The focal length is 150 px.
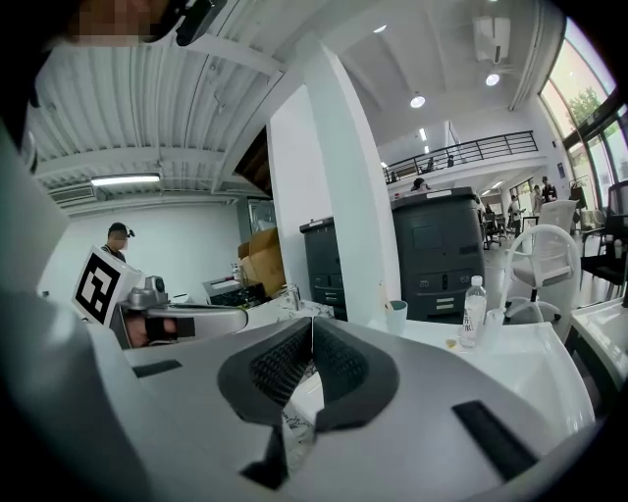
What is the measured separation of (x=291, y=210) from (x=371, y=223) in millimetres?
1021

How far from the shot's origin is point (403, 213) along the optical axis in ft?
2.396

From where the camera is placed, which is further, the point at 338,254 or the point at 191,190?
the point at 191,190

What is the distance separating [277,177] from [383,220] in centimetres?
118.0

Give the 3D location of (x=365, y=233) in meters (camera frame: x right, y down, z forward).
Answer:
(0.208, -0.057, 0.591)

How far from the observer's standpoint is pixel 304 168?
5.191ft

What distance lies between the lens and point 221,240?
3235 mm

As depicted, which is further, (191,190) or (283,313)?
(191,190)

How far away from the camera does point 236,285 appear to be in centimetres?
145.3

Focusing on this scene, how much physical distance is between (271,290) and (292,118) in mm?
2062

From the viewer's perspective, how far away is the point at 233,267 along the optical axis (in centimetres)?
177.4

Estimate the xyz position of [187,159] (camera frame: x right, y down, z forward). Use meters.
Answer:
(-1.982, -1.382, 1.693)

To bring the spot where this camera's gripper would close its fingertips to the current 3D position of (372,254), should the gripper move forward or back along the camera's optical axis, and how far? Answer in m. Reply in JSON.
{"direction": "forward", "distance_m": 0.475}

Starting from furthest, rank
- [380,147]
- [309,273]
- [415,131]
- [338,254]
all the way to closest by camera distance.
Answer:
[380,147] > [415,131] > [309,273] > [338,254]

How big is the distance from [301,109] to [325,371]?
237.2cm

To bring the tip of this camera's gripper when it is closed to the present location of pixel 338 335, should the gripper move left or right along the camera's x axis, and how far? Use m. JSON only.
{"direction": "right", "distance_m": 0.021}

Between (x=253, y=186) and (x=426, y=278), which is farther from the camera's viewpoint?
(x=253, y=186)

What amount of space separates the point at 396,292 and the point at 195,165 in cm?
347.0

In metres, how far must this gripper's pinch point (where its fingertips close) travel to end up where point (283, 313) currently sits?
0.893

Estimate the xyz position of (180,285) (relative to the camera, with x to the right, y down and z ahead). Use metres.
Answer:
(-2.970, 0.844, 2.561)

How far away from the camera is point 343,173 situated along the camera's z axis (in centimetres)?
61.4

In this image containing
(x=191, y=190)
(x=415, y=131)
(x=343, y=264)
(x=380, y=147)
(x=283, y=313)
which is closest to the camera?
(x=343, y=264)

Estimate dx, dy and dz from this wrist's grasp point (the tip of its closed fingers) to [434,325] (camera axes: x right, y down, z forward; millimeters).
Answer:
(441, 229, 312)

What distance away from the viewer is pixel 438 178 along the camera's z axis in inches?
155.51

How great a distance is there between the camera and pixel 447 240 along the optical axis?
24.51 inches

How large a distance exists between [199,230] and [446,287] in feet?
13.566

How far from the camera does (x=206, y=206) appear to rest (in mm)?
3057
